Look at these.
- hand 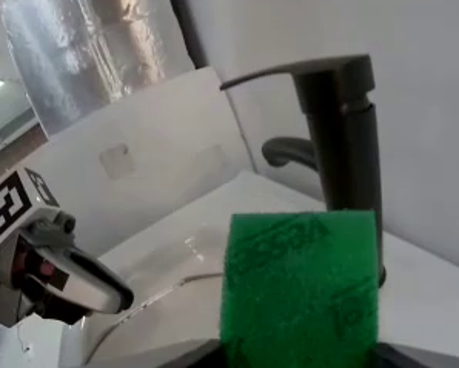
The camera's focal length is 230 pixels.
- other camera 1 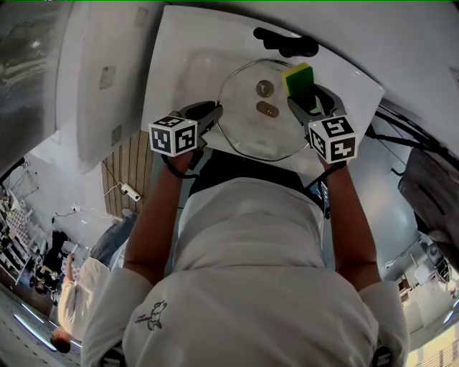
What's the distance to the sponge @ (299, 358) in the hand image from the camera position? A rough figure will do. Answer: About 3 inches.
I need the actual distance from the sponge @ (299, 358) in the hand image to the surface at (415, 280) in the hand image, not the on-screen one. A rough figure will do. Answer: Around 6 inches, point to point.
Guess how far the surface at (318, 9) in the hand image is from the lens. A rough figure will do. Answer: Roughly 8 inches.
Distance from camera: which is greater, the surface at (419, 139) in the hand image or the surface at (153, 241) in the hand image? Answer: the surface at (153, 241) in the hand image
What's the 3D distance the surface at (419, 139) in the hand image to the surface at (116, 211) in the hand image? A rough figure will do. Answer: That's roughly 20 inches.
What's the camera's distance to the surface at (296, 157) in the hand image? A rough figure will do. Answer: It's about 7 inches away.
